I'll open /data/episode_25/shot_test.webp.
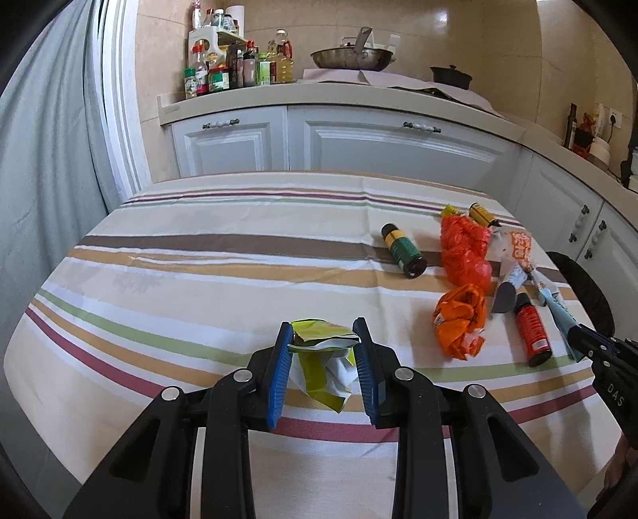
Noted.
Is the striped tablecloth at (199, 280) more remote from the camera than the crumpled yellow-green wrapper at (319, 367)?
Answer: Yes
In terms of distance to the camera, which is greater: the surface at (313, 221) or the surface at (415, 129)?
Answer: surface at (415, 129)
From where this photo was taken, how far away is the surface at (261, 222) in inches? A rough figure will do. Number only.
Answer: 11
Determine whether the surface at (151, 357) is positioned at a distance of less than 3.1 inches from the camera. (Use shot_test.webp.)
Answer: No
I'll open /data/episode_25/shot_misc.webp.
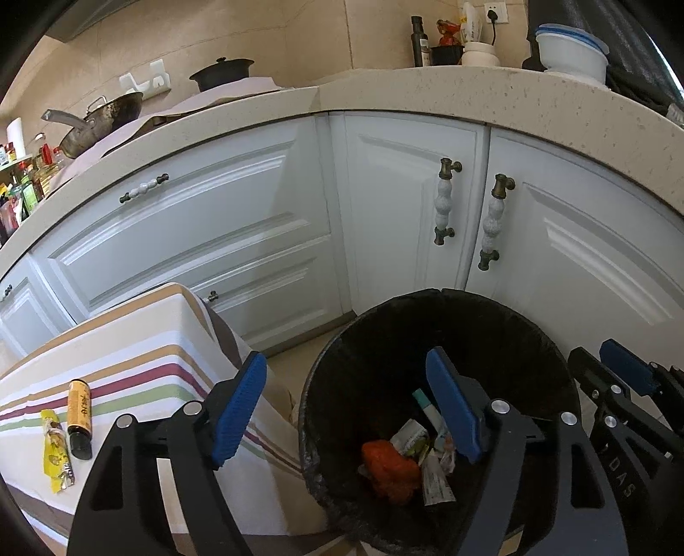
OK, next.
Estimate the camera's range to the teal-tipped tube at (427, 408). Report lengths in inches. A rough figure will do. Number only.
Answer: 13
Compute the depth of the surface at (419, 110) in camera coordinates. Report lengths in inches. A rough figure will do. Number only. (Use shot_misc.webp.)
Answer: 10
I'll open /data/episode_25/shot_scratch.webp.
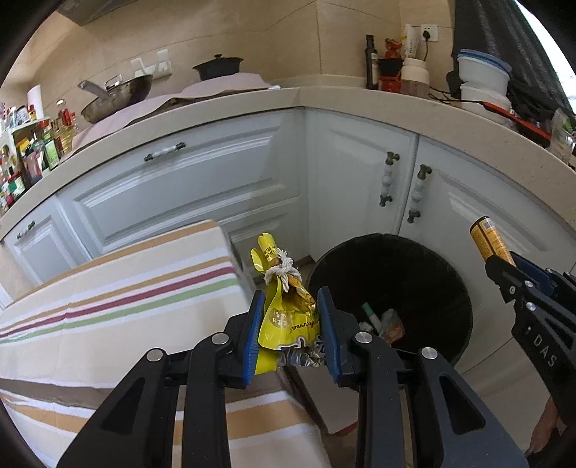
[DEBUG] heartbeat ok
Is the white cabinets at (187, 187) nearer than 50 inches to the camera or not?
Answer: Yes
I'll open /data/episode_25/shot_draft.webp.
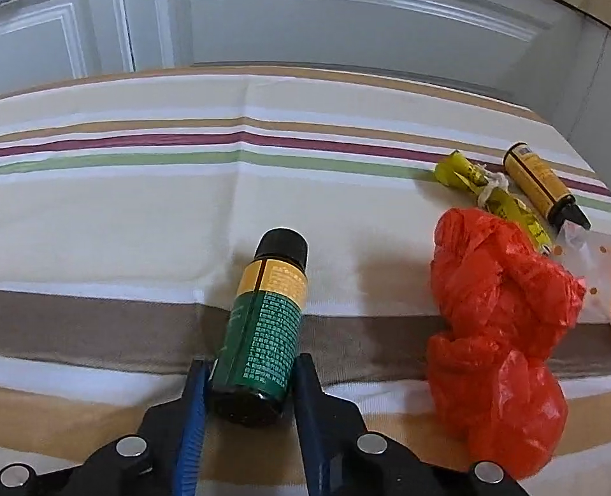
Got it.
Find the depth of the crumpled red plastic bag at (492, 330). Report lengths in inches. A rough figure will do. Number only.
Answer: 4
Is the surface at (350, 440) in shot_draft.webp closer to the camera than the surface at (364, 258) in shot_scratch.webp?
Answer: Yes
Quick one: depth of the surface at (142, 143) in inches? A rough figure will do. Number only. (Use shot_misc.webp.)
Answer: 13
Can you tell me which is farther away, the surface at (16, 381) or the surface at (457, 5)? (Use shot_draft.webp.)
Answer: surface at (457, 5)
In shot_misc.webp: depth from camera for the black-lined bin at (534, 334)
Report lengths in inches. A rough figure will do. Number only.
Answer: 9
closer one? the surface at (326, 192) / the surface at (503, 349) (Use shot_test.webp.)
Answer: surface at (503, 349)
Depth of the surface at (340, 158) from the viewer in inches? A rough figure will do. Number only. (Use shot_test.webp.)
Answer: 27
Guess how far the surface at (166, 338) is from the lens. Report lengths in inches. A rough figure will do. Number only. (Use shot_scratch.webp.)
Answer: 7
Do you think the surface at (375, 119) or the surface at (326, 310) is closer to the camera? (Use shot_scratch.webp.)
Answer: surface at (326, 310)
